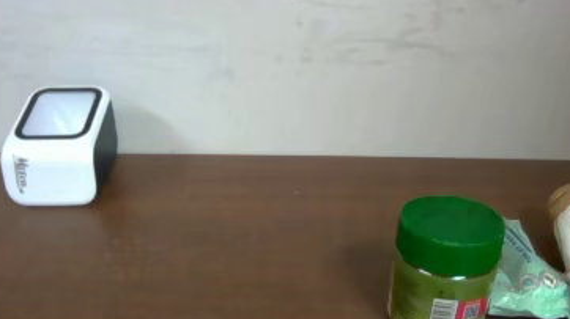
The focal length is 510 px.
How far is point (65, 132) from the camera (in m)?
0.510
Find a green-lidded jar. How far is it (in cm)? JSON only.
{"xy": [449, 239], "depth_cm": 30.8}
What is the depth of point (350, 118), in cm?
61.6
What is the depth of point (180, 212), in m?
0.509
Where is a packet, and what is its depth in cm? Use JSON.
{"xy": [536, 294], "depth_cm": 34.9}
